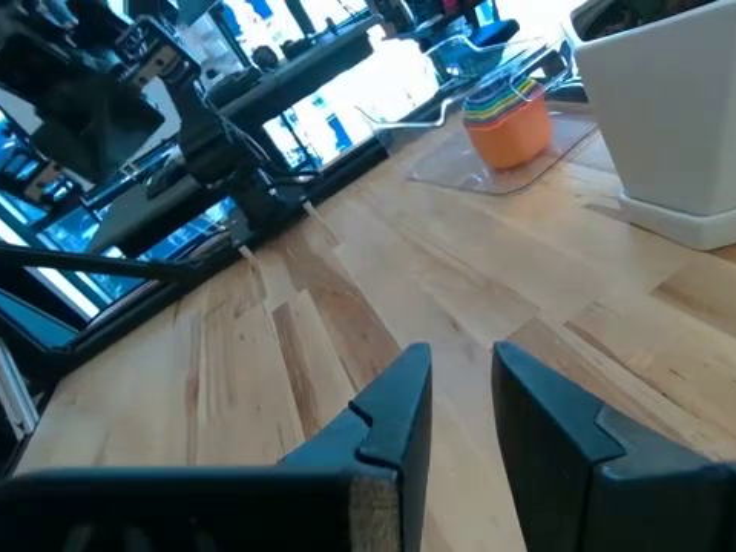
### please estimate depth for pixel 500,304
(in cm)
It's 34.2 cm away.

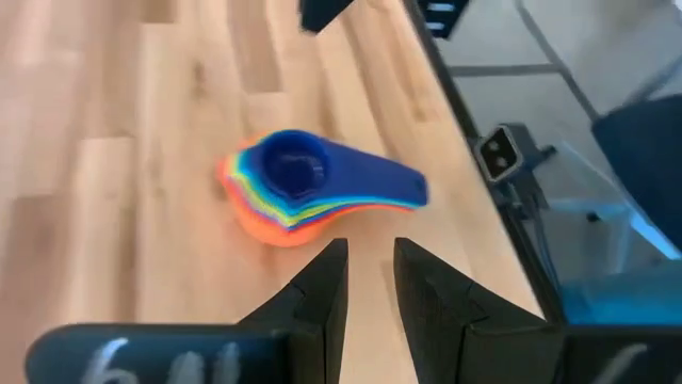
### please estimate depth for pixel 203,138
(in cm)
It's 31.3 cm away.

